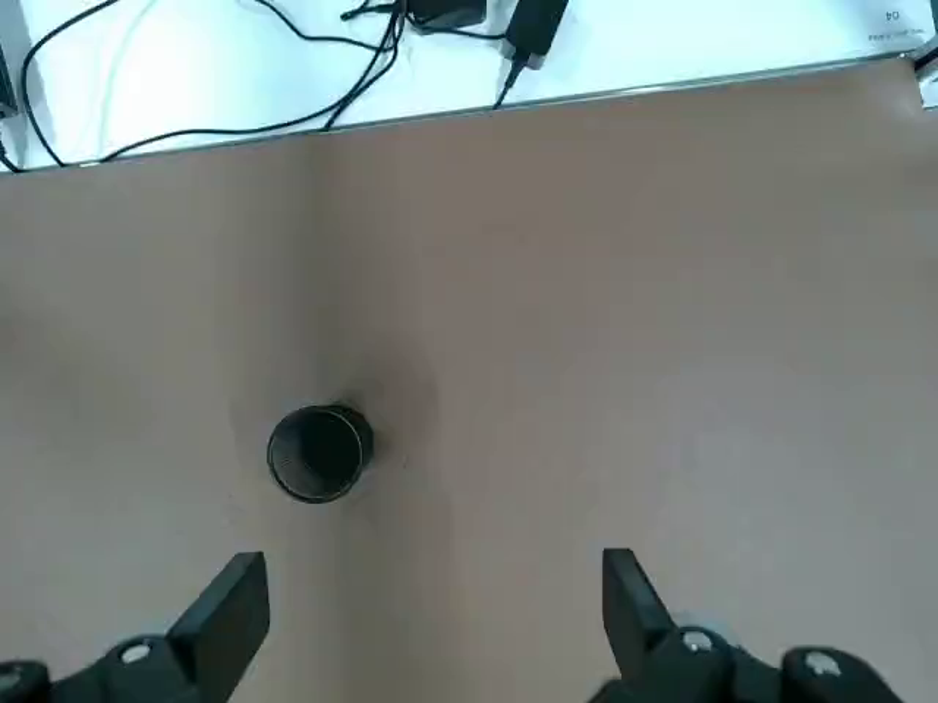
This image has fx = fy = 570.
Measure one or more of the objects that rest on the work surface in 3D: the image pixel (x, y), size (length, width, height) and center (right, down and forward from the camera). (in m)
black cup: [317, 454], [0.091, 0.091, 0.088], [-0.141, 0.100, 0.575] m

